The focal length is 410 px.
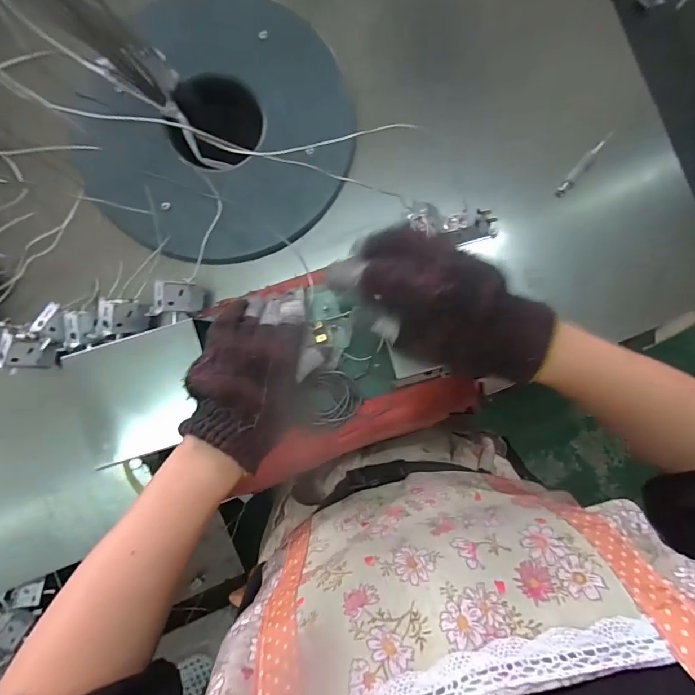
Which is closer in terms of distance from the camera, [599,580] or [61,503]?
[599,580]

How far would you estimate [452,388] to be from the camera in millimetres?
457

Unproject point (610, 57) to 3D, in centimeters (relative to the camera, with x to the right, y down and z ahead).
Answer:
(29.9, -32.9, 45.9)

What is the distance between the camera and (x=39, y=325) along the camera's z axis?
0.427 m

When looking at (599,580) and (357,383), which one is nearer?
(599,580)

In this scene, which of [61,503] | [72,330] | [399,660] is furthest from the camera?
[61,503]

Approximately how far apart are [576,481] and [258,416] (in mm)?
1398

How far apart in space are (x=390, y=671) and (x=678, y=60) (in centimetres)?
115.2

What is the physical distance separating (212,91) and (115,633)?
518 millimetres

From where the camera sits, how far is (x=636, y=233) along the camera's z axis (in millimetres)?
473

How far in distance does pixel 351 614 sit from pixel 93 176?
19.20 inches

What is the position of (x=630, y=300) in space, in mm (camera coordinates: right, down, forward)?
(341, -57, 490)

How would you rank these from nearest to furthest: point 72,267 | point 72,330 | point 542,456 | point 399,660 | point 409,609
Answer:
point 399,660, point 409,609, point 72,330, point 72,267, point 542,456

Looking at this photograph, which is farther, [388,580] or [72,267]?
[72,267]

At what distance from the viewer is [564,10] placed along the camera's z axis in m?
0.472

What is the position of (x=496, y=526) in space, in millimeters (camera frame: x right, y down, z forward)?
(89, 106, 244)

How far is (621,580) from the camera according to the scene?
207mm

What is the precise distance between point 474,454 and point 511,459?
9.7cm

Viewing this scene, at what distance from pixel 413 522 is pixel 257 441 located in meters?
0.136

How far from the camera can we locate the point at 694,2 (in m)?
0.773

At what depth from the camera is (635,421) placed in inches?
13.04

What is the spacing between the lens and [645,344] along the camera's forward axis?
0.760 meters

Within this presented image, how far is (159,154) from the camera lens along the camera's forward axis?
0.467 metres
